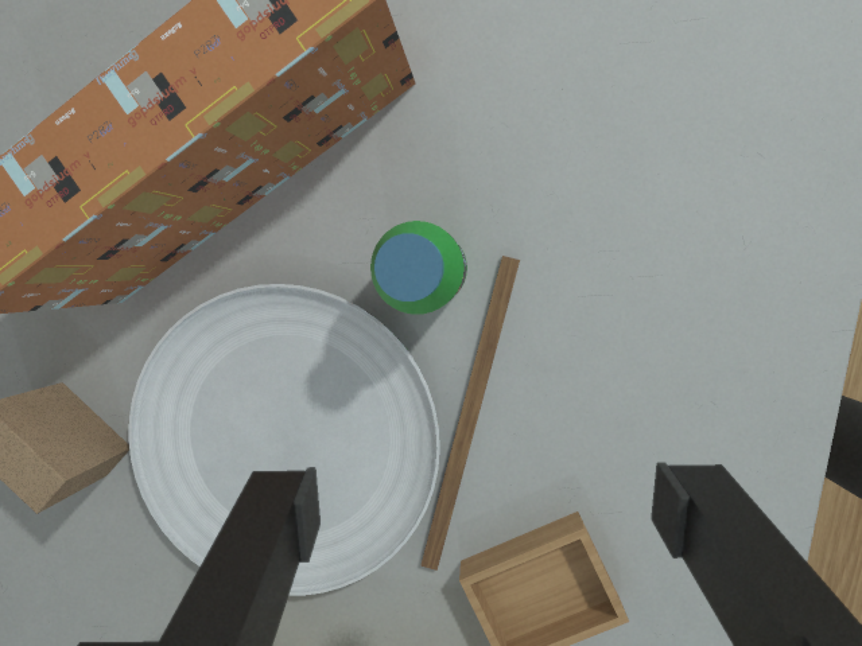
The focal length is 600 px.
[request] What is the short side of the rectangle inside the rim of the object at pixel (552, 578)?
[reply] 53 mm
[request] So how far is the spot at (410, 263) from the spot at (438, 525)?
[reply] 196 mm
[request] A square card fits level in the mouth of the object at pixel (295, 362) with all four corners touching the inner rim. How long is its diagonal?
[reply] 195 mm
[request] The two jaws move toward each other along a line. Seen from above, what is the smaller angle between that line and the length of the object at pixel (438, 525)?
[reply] 75 degrees
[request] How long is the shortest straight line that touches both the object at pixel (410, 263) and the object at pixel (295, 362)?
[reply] 20 mm
